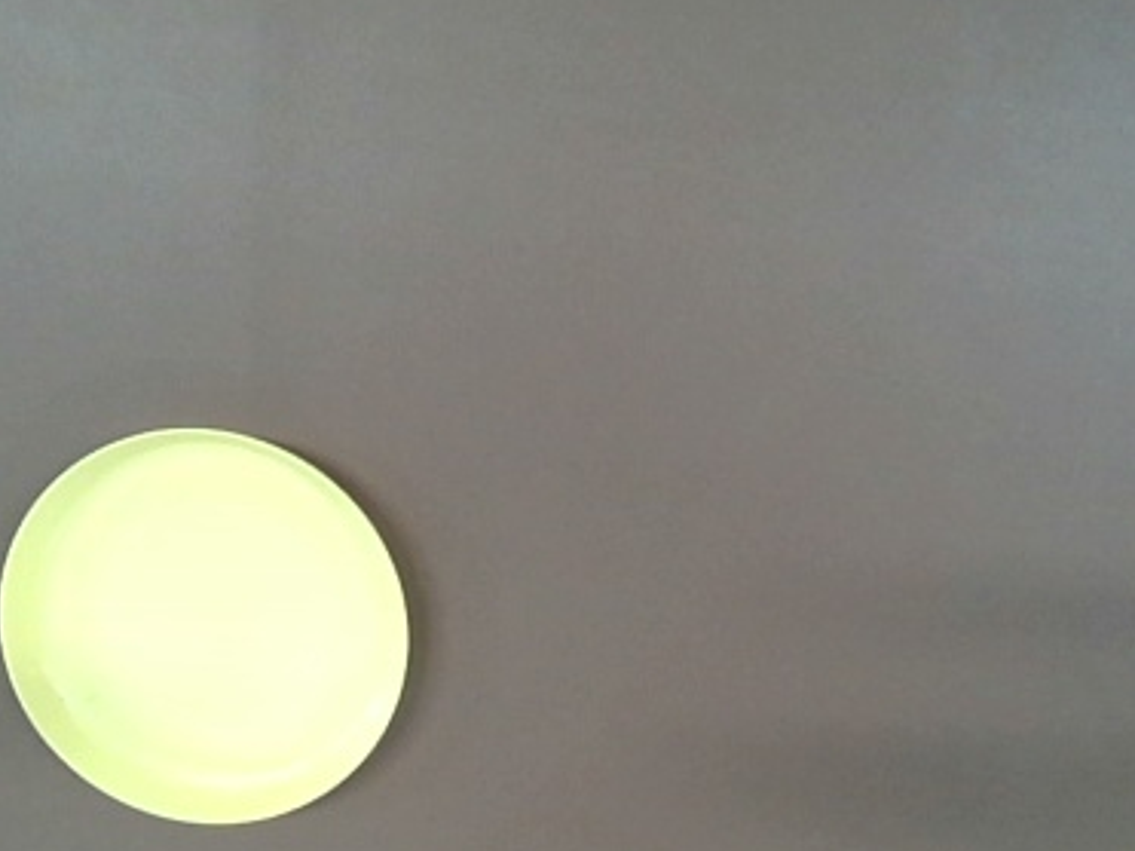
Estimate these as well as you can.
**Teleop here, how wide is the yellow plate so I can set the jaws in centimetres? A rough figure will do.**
18 cm

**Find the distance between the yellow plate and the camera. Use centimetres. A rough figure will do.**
54 cm

